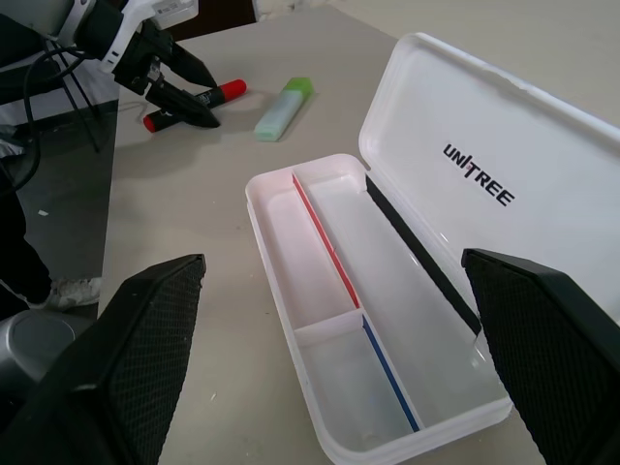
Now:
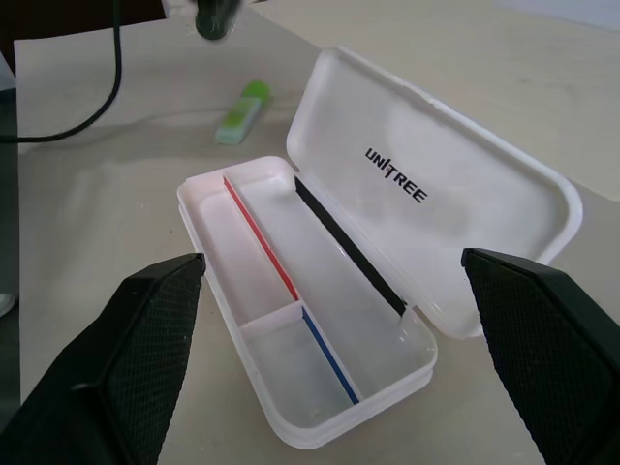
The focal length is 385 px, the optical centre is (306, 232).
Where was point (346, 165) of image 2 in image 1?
[421, 163]
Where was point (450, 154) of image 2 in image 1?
[546, 149]
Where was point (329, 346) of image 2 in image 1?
[389, 362]
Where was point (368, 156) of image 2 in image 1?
[446, 153]
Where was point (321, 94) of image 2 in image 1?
[397, 86]
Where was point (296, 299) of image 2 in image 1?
[357, 307]
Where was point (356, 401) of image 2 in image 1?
[416, 429]
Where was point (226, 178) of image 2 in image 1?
[294, 176]
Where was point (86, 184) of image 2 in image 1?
[166, 180]
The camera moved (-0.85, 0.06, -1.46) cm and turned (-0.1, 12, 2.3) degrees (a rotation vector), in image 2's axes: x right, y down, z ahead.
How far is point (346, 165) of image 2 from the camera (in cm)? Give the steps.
Match in image 1: (421, 163)
Lens distortion: small
With the camera's turn undone = (421, 163) rotated by (0.1, -12, -2.3) degrees = (335, 162)
Disparity in x = 335 - 346 = -11 px
Pixels from centre = 335 - 306 = 29 px
Depth = (focal length × move right - pixels from centre × move ahead) / disparity = (385 × (-0.85) - 29 × (-1.46)) / (-11) = (-327.25 - (-42.34)) / (-11) = -284.91 / (-11) = 25.9 cm
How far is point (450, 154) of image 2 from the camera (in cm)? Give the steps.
Match in image 1: (546, 149)
Lens distortion: small
With the camera's turn undone = (546, 149) rotated by (0.1, -12, -2.3) degrees = (443, 149)
Disparity in x = 443 - 450 = -7 px, too small to triangulate
Depth by eye ≈ 19.4 cm
